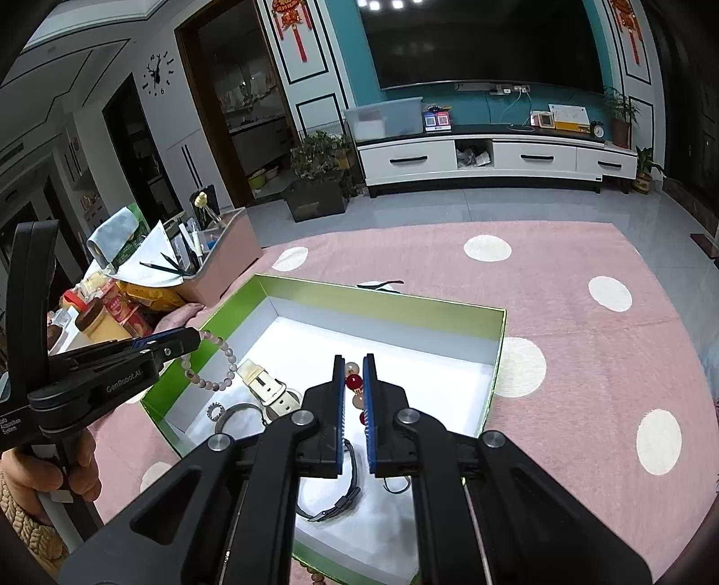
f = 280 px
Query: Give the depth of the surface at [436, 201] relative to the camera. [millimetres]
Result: ~1557 mm.
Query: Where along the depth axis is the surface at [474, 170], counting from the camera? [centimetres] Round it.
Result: ~148 cm.
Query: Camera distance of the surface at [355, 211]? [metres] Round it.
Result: ~1.71 m.
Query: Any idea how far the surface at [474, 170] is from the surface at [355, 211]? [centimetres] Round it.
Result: ~81 cm.
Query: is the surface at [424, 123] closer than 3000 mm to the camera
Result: Yes.
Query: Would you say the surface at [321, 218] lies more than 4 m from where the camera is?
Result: No.
